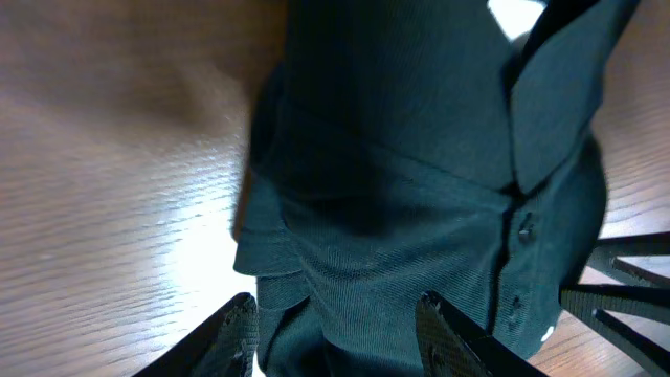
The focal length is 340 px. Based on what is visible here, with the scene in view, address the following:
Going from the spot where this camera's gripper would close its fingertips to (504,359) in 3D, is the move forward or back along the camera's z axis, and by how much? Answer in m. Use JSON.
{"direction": "back", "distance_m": 0.037}

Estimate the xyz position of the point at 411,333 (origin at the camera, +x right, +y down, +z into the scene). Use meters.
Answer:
(0.032, 0.062, 0.146)

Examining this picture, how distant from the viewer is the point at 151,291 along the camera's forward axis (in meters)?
0.153

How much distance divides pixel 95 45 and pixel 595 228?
0.246 metres

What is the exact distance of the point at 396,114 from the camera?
0.125 metres

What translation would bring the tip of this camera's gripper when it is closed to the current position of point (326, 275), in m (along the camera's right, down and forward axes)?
(-0.004, 0.001, 0.041)

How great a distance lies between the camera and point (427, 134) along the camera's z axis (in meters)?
0.127

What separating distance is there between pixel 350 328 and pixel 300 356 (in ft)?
0.160

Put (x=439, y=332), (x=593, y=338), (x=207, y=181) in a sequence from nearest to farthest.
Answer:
(x=439, y=332)
(x=207, y=181)
(x=593, y=338)

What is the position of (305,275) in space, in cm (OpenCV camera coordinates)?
(-1.5, 4.1, 15.9)

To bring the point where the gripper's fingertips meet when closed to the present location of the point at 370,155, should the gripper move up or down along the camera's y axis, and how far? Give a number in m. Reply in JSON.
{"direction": "up", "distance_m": 0.046}

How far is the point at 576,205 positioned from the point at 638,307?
1.94 inches

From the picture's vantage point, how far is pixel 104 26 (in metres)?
0.121

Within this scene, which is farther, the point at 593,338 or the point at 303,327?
the point at 593,338

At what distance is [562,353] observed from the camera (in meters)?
0.274

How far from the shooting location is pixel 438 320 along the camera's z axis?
7.6cm

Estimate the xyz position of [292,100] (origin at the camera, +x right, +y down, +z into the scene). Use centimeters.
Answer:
(-1.7, -3.5, 13.3)

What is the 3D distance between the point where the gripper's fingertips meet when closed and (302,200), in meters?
0.050

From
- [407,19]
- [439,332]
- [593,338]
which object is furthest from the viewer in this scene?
[593,338]

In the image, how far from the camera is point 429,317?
0.083 metres

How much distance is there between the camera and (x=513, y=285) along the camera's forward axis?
0.147 m

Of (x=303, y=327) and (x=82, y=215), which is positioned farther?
(x=303, y=327)

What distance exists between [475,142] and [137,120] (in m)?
0.133

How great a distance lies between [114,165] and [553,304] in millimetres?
215

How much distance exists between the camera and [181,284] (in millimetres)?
156

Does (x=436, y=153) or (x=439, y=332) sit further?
(x=436, y=153)

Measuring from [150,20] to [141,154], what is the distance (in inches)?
2.00
